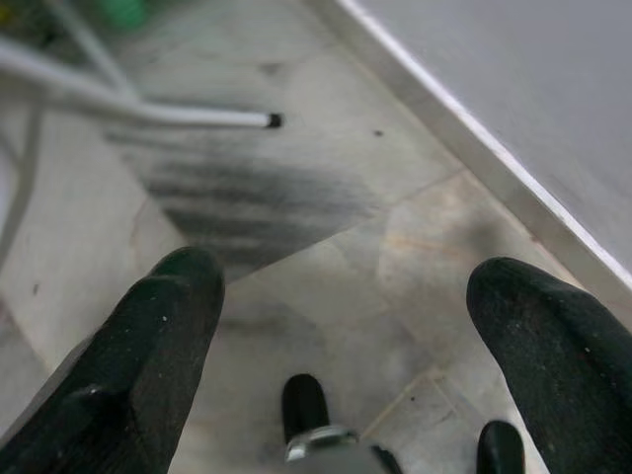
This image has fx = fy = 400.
Can you tell how far the spot at 299,289 is from the camera? Tell me briefly.
The depth is 0.684 m.
What distance separates the spot at 289,67 from the spot at 107,291? Tell me briefly.
About 0.554 m, straight-line.
Between the spot at 299,289 and the spot at 60,341, what's the distance? Tell me briefly.
Approximately 0.407 m.
Not the pixel distance, the real one: how far is the spot at 512,245 from the spot at 8,225? Tell me briefly.
approx 0.926 m
In this picture, how far from the camera is the spot at 481,198? Tell me briefly.
About 0.740 m from the camera.
